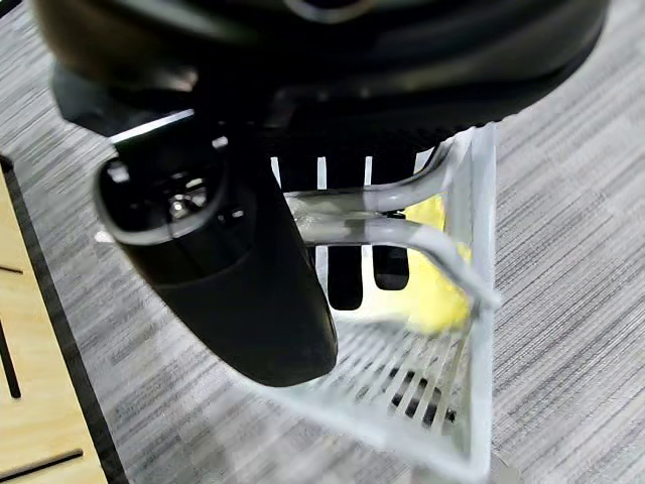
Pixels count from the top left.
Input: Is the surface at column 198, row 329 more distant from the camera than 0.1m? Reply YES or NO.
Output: NO.
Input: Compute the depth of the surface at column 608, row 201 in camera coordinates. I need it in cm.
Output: 60.6
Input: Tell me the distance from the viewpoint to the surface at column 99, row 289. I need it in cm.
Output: 80.9
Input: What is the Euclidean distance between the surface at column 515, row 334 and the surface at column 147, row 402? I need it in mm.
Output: 780
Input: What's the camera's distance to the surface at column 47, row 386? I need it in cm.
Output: 62.9
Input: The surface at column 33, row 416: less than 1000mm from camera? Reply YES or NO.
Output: YES.
